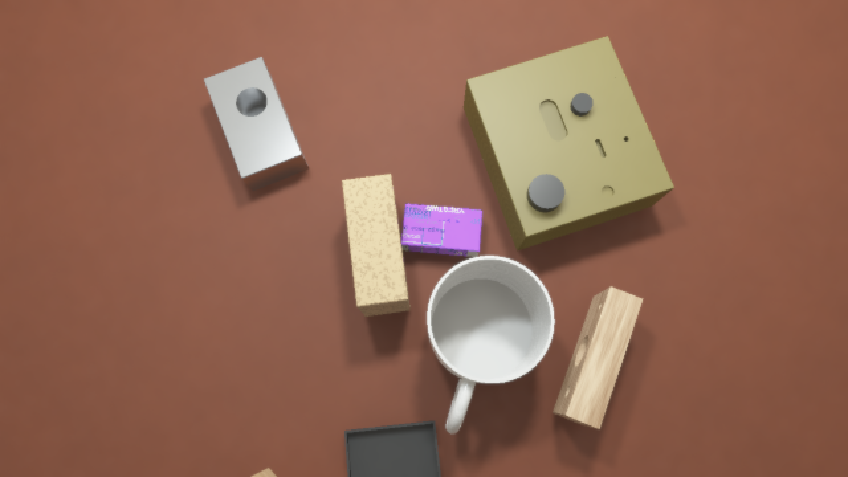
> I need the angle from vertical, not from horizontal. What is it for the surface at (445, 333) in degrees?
90
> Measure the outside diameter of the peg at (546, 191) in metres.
0.03
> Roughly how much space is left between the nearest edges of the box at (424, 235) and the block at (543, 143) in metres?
0.02
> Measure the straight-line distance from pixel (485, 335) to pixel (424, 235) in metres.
0.10
